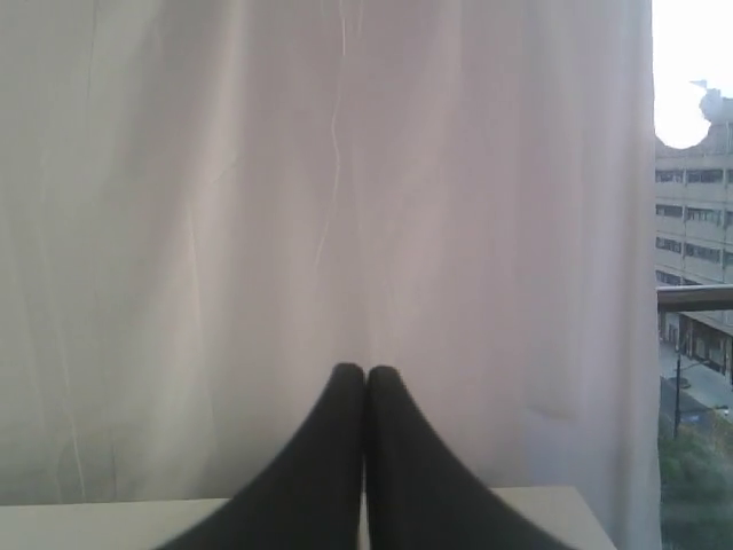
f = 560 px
Please estimate how far the spot at (211, 202) lies from the spot at (105, 323). Report lengths in m. Digits only. -> 0.242
the spot at (173, 336) further than 0.41 metres from cam
Return a boolean. -> True
Depth estimate for the spot at (211, 202), please. Report lengths in m. Digits only. -> 0.809
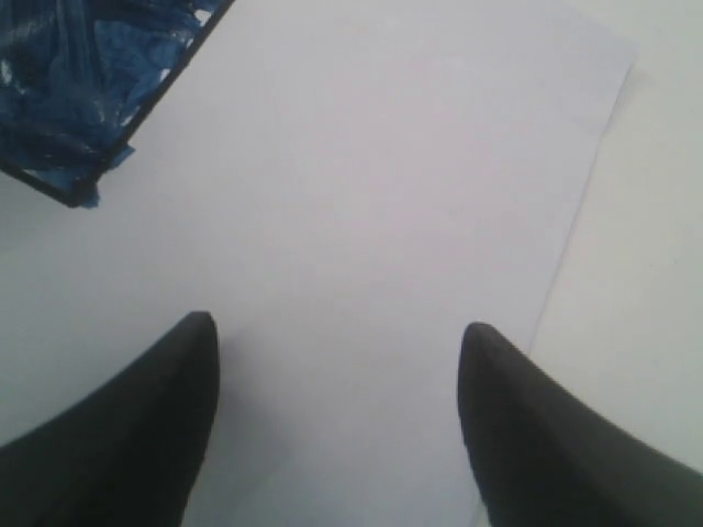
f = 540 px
Please estimate how far the spot at (408, 253) lies from the spot at (674, 146). Report lengths in m. Digits only. -> 0.097
the spot at (620, 506) further than 0.04 metres from cam
Return a boolean. -> True
Depth estimate for the spot at (674, 146), please. Report lengths in m. Digits only. -> 0.172
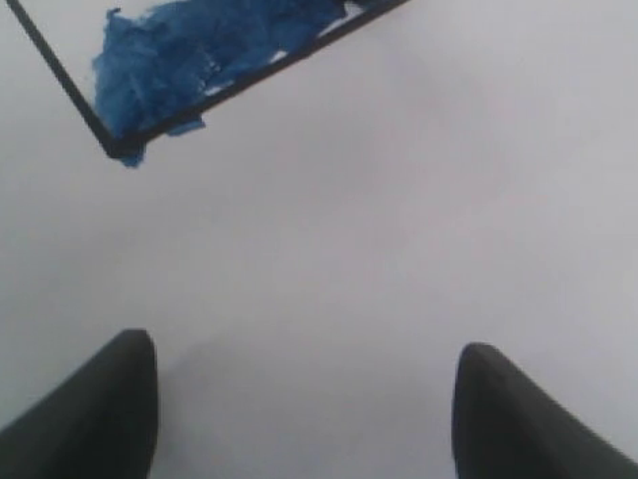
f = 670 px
Please estimate how far the spot at (566, 157) lies from the spot at (324, 367). Report lengths in m. Digits only. -> 0.080
the spot at (531, 98) further than 0.25 metres from cam
Return a boolean. -> False
Depth estimate for the spot at (178, 6), please. Report lengths in m. Digits only. -> 0.164
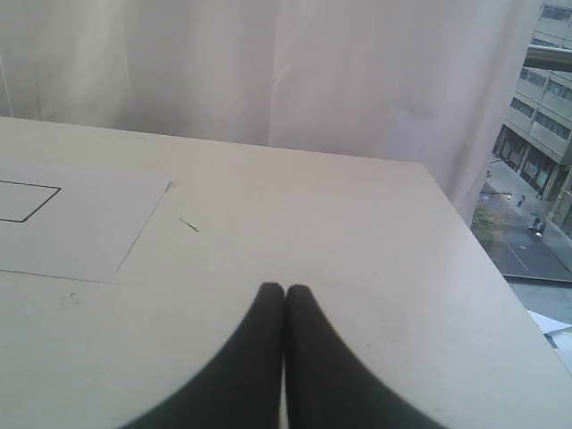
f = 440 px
Please estimate how far the spot at (91, 387) lies from the spot at (384, 224). Report lengths in m. Digits only. -> 0.372
the spot at (384, 224) further than 0.2 metres from cam
Return a boolean. -> True
Depth estimate for the spot at (29, 232), please. Report lengths in m. Digits only. -> 0.465
